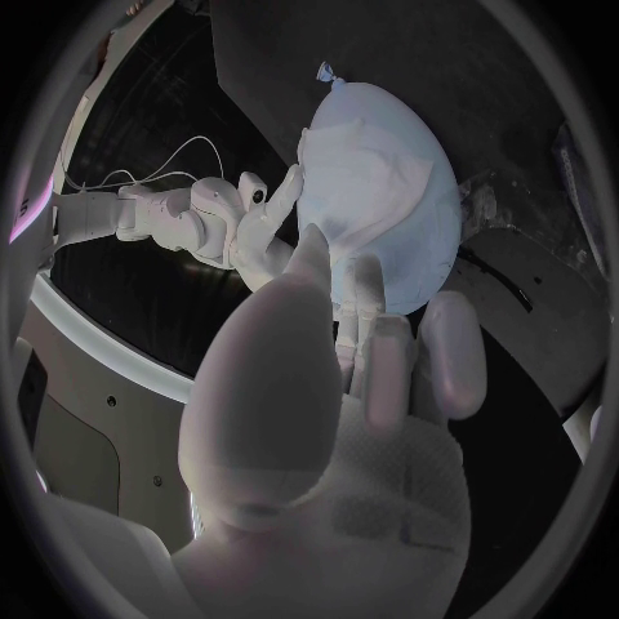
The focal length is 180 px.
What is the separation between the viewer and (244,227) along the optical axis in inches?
7.77

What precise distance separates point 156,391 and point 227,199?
148.9cm

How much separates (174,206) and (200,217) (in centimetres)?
5.8

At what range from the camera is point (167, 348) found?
1.14 m

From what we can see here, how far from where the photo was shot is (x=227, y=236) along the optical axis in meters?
0.22

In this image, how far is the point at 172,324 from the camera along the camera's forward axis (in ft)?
3.48

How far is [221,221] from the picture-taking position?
0.680 feet

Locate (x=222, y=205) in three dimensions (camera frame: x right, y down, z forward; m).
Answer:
(-0.114, -0.109, 0.195)

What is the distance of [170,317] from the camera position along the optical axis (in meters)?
1.03

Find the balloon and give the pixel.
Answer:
[426,241]

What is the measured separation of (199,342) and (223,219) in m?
1.32

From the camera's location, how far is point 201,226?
0.654ft

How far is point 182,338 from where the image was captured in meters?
1.15

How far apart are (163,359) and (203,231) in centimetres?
153.0

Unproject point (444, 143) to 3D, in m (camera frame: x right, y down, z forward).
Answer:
(0.126, -0.128, 0.109)
